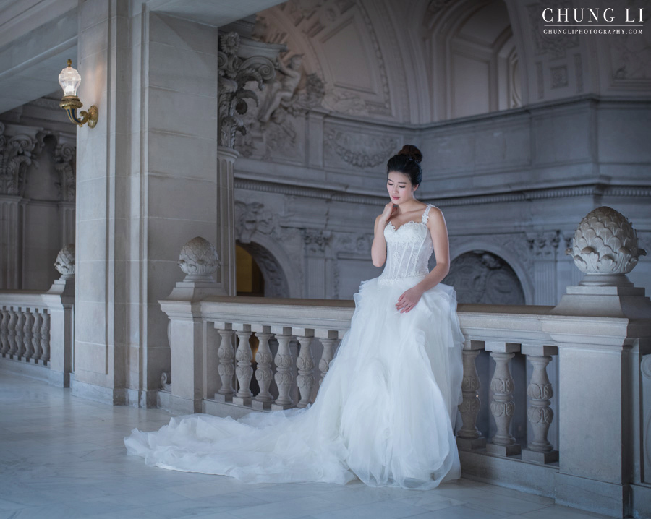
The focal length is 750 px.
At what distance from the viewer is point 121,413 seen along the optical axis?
686 centimetres

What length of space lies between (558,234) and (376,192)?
430 centimetres

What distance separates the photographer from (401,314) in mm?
4418

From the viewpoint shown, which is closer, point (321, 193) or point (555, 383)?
point (555, 383)

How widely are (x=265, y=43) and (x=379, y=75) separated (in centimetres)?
1017

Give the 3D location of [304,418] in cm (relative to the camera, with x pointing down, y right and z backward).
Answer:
(101, -13, -475)

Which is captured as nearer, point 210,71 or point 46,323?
point 210,71

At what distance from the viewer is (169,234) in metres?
7.44

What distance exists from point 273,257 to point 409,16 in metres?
6.85

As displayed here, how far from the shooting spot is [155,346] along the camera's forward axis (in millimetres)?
7359

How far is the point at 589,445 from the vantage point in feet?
12.6

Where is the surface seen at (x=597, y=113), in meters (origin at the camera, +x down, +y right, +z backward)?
(-3.01, 5.62, -15.54)

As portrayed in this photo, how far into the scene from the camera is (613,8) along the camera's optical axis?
1547 cm

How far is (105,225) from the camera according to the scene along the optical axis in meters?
7.48

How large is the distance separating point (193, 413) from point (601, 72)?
12.4 m

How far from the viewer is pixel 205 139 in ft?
25.3

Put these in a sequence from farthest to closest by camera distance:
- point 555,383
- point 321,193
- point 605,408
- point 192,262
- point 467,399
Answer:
point 321,193 → point 555,383 → point 192,262 → point 467,399 → point 605,408

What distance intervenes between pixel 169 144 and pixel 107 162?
65 cm

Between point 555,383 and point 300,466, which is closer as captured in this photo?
point 300,466

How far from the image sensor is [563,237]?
1571cm

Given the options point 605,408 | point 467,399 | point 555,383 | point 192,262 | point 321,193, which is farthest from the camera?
point 321,193

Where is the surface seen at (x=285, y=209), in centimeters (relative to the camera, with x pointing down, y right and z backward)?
(-109, -87, -1622)

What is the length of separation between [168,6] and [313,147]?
967 centimetres
